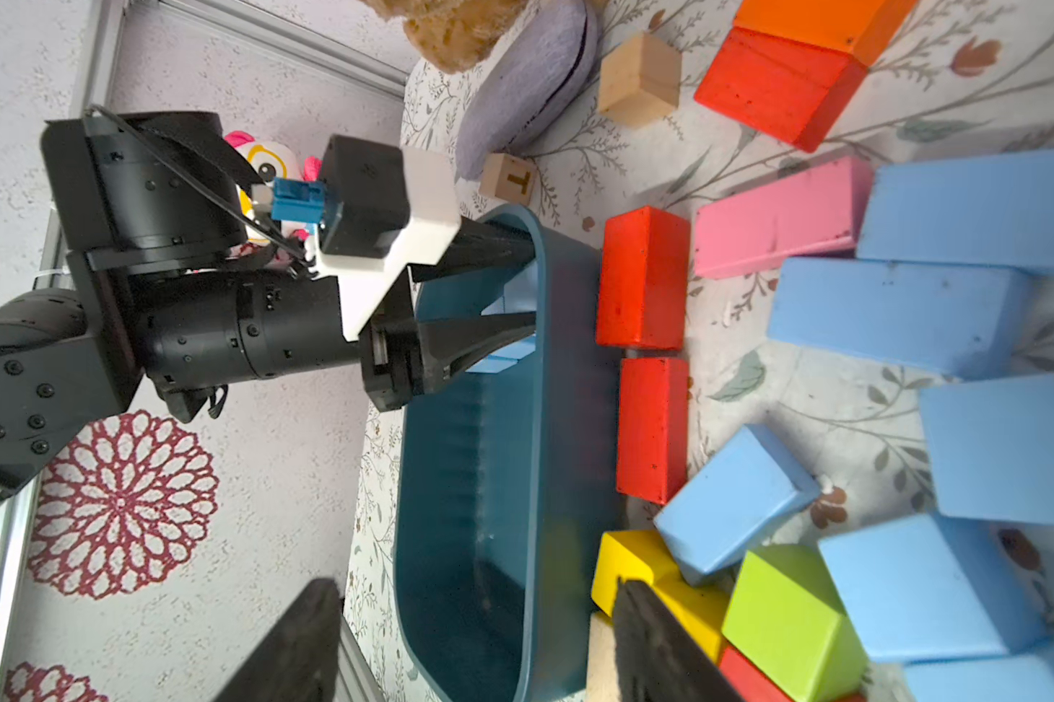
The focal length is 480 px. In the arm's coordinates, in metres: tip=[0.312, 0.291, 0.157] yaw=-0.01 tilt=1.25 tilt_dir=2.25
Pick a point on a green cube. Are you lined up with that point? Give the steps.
Green cube: pixel (787, 626)
Going straight down, the gripper lands at: (821, 584)
Error right in the picture: about -0.012 m
Error up in the picture: about -0.012 m
Picture right, in the arm's axes = (cos(yaw), sin(yaw)) = (cos(-0.01), sin(-0.01)) = (1.000, -0.010)
Picture up, in the arm's axes = (-sin(yaw), cos(yaw)) = (0.010, 1.000)
Move = error right * picture right + error up * picture up = -0.012 * (1.000, -0.010) + (-0.012) * (0.010, 1.000) = (-0.012, -0.012) m
Goal = tip + move = (0.312, 0.291) + (-0.012, -0.012) = (0.300, 0.279) m
Distance to move = sqrt((-0.012)^2 + (-0.012)^2) = 0.017 m
Lined up (within 0.02 m)? 0.017 < 0.02, so yes
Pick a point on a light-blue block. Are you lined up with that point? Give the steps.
Light-blue block: pixel (932, 317)
Going straight down, the gripper lands at: (821, 584)
Error right in the picture: about 0.039 m
Error up in the picture: about 0.069 m
Picture right, in the arm's axes = (cos(yaw), sin(yaw)) = (cos(-0.01), sin(-0.01)) = (1.000, -0.010)
Picture up, in the arm's axes = (-sin(yaw), cos(yaw)) = (0.010, 1.000)
Move = error right * picture right + error up * picture up = 0.039 * (1.000, -0.010) + 0.069 * (0.010, 1.000) = (0.040, 0.069) m
Goal = tip + move = (0.312, 0.291) + (0.040, 0.069) = (0.352, 0.360) m
Distance to move = sqrt(0.040^2 + 0.069^2) = 0.080 m
Lined up (within 0.02 m)? 0.080 >= 0.02, so no
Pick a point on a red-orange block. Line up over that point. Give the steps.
Red-orange block: pixel (643, 281)
Going straight down, the gripper lands at: (821, 584)
Error right in the picture: about -0.047 m
Error up in the picture: about 0.113 m
Picture right, in the arm's axes = (cos(yaw), sin(yaw)) = (cos(-0.01), sin(-0.01)) = (1.000, -0.010)
Picture up, in the arm's axes = (-sin(yaw), cos(yaw)) = (0.010, 1.000)
Move = error right * picture right + error up * picture up = -0.047 * (1.000, -0.010) + 0.113 * (0.010, 1.000) = (-0.046, 0.113) m
Goal = tip + move = (0.312, 0.291) + (-0.046, 0.113) = (0.266, 0.404) m
Distance to move = sqrt((-0.046)^2 + 0.113^2) = 0.122 m
Lined up to begin with (within 0.02 m)? 0.122 >= 0.02, so no
